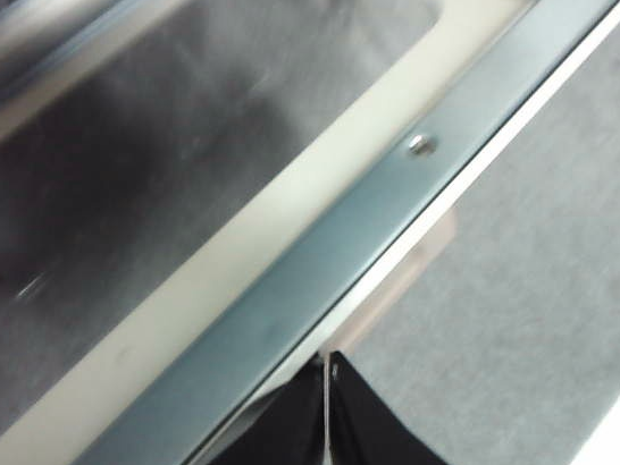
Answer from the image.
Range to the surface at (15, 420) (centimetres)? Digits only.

13.7

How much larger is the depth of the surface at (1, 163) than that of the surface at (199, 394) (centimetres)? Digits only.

10.5

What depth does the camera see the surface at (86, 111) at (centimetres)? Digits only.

22.8

